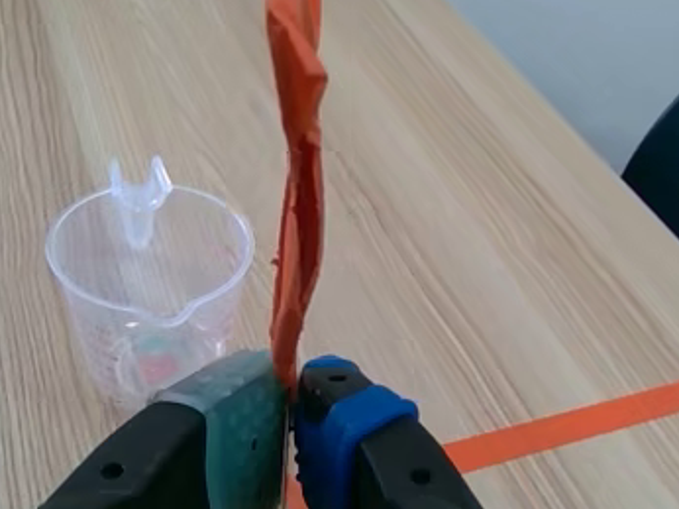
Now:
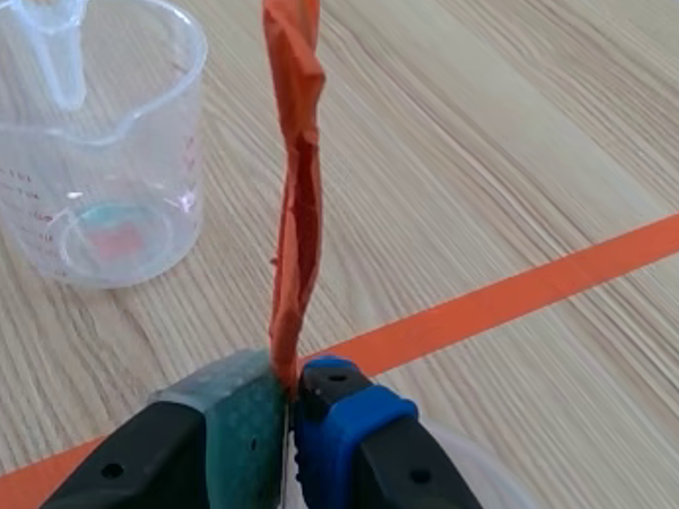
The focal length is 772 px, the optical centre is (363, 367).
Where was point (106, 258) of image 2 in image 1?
[153, 389]
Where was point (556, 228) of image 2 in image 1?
[507, 402]
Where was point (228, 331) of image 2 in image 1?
hidden
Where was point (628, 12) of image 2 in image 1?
[602, 214]
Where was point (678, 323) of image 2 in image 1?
[588, 495]
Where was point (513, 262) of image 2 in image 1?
[467, 427]
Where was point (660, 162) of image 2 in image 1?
[601, 354]
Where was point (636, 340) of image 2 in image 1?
[552, 505]
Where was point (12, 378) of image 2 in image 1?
[67, 470]
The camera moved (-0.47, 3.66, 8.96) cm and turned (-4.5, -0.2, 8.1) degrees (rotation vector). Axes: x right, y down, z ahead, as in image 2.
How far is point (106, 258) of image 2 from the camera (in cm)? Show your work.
Same point in image 1: (153, 389)
Lens distortion: small
Corrected for the turn = (153, 389) rotated by (4.5, 0.2, -8.1) degrees = (157, 358)
Disparity in y = 358 − 258 = 100 px
Pixels from centre = 358 − 367 = -9 px
Depth = (focal length × move down − pixels from centre × move ahead) ÷ disparity = (772 × 3.66 − (-9) × 8.96) ÷ 100 = (2825.52 − (-80.64)) ÷ 100 = 2906.16 ÷ 100 = 29.1 cm
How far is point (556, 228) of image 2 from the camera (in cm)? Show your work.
Same point in image 1: (507, 402)
Lens distortion: small
Corrected for the turn = (507, 402) rotated by (4.5, 0.2, -8.1) degrees = (509, 321)
Disparity in y = 321 − 228 = 93 px
Pixels from centre = 321 − 367 = -46 px
Depth = (focal length × move down − pixels from centre × move ahead) ÷ disparity = (772 × 3.66 − (-46) × 8.96) ÷ 93 = (2825.52 − (-412.16)) ÷ 93 = 3237.68 ÷ 93 = 34.8 cm
